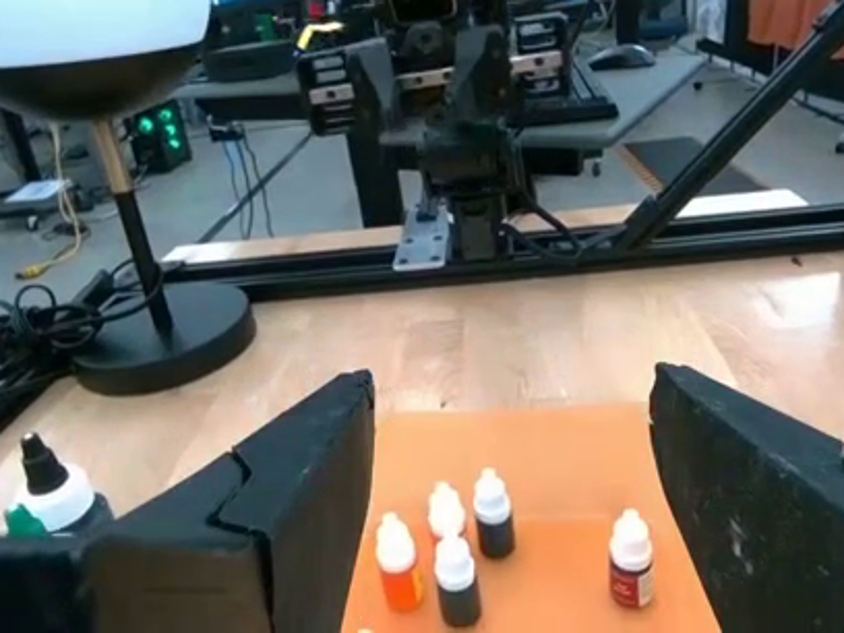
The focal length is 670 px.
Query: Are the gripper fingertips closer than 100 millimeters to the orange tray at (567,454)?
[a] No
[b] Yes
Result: a
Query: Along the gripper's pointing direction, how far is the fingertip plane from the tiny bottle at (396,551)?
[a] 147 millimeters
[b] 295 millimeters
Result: a
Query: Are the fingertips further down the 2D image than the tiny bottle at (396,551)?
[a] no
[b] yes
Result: a
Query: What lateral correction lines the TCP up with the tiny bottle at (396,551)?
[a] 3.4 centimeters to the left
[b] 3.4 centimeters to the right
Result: a
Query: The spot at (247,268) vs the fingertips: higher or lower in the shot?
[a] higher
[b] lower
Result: a
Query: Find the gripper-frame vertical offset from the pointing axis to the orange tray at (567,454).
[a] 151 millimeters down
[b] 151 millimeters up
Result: a
